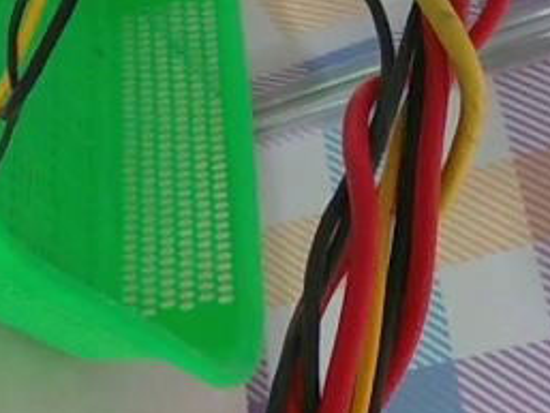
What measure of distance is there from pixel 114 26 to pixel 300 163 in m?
0.29

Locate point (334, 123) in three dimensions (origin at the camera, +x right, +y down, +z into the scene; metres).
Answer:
(0.061, -0.083, 0.863)

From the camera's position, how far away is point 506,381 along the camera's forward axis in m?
0.69

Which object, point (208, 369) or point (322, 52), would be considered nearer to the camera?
point (208, 369)

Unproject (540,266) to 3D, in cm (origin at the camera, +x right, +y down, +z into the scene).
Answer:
(23.1, 5.2, 72.1)

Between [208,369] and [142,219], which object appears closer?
[208,369]

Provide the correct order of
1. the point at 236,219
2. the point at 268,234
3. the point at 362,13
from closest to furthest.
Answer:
the point at 236,219 → the point at 362,13 → the point at 268,234

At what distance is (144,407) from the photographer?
1.765ft

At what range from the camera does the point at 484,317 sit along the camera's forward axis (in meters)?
0.72

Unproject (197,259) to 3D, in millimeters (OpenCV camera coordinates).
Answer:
(-47, 34, 523)

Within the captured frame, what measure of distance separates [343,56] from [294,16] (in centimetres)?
7.7

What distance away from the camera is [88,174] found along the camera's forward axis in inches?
21.51

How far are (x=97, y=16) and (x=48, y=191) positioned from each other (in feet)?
0.56

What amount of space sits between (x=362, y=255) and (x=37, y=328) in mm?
359

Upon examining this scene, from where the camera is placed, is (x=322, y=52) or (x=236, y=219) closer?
(x=236, y=219)

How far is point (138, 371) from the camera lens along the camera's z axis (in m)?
0.55

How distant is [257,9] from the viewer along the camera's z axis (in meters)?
0.77

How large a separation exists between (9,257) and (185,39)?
0.33m

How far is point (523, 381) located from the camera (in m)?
0.69

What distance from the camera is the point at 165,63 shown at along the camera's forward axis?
23.78 inches

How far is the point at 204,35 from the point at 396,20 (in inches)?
9.93

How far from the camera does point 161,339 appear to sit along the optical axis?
384 millimetres

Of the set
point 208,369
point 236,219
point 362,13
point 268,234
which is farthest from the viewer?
point 268,234
